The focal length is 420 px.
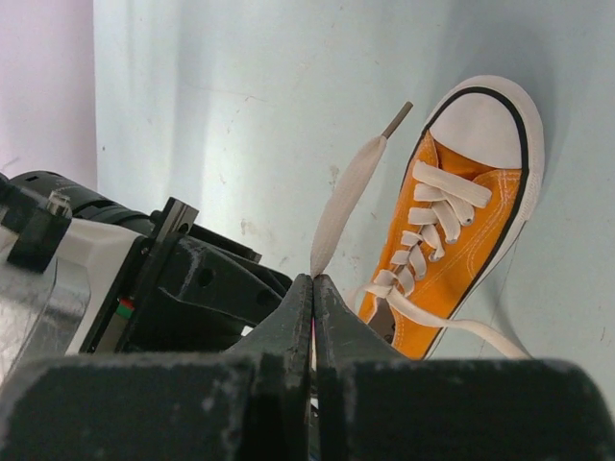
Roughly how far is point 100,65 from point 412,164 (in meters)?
0.58

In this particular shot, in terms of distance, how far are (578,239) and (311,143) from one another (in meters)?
0.24

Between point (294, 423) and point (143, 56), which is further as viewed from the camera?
point (143, 56)

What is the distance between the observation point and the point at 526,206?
26.1cm

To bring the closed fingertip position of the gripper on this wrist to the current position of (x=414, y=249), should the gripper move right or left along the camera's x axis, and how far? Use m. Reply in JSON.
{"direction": "right", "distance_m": 0.070}

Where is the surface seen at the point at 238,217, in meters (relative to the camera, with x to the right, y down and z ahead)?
(-0.082, -0.015, 0.494)

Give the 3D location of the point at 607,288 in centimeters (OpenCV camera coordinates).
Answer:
(19.3, 3.7, 25.9)

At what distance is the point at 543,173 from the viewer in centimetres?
27.1

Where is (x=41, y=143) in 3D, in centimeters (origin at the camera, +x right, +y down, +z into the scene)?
(-43.8, -14.3, 68.3)

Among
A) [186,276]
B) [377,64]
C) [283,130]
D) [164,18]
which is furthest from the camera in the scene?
[164,18]

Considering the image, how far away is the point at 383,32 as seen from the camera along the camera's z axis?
0.33 meters

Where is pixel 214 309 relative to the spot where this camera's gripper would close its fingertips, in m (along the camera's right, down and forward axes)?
(-0.038, 0.013, 0.014)

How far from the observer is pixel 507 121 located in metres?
0.24

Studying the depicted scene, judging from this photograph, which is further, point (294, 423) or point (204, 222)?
point (204, 222)

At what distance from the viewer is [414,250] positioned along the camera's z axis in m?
0.28

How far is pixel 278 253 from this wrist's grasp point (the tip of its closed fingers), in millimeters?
312

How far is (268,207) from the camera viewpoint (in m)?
0.46

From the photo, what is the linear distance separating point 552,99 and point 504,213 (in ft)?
0.26

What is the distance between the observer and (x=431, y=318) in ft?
0.92

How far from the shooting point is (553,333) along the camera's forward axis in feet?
0.94

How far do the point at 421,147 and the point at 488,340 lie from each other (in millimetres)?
158

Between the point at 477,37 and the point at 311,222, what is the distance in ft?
0.71

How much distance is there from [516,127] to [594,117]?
5.1cm

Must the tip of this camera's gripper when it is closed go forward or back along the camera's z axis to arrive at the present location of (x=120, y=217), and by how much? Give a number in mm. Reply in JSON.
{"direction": "forward", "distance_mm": 49}

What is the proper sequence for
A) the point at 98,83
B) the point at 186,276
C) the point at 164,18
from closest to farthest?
1. the point at 186,276
2. the point at 164,18
3. the point at 98,83

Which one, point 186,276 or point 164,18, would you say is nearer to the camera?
point 186,276

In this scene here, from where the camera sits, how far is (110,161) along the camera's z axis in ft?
2.27
